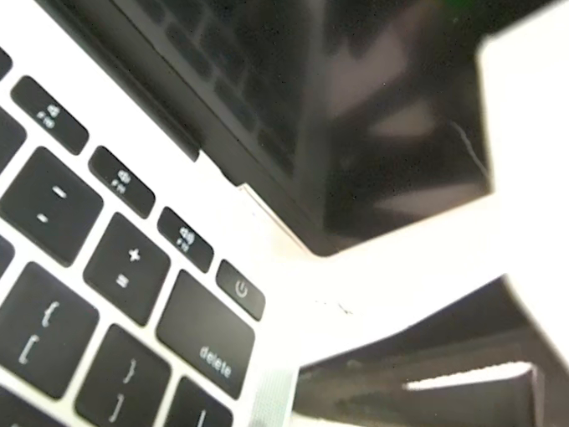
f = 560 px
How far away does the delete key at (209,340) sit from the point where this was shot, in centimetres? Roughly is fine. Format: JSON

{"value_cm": 12}

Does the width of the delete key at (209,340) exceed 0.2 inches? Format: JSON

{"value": true}

